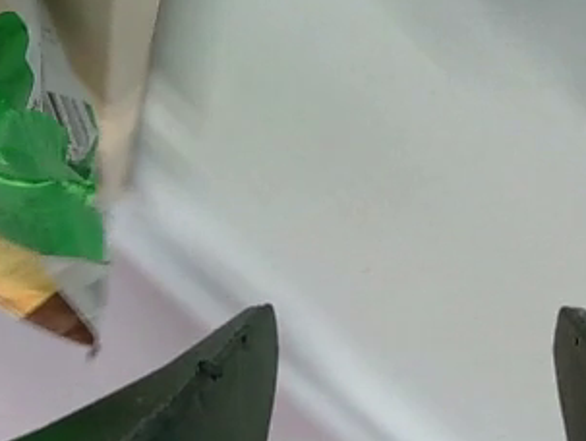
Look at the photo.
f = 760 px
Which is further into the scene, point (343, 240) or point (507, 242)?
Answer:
point (343, 240)
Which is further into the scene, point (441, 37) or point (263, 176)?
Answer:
point (263, 176)
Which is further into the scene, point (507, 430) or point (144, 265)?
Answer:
point (144, 265)
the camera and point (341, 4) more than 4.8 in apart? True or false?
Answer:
true
